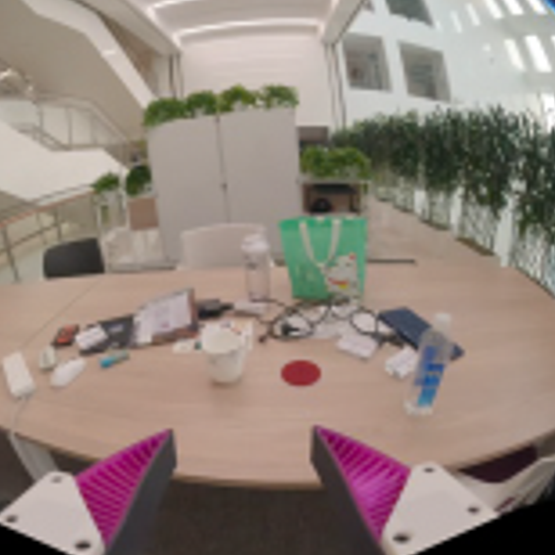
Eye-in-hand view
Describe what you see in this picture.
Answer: A gripper with pink-lined fingers faces a wooden table holding a bag, a cup, bottles, cables and other small items, in a bright indoor space with plants and a staircase behind.
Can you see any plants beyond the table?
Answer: Yes, there are leafy green plants in the background.
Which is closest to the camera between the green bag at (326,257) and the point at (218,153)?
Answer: green bag at (326,257)
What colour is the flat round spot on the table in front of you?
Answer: Dark red.
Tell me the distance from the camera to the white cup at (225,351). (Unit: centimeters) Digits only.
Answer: 61.6
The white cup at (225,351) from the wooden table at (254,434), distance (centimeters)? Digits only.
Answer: 17.8
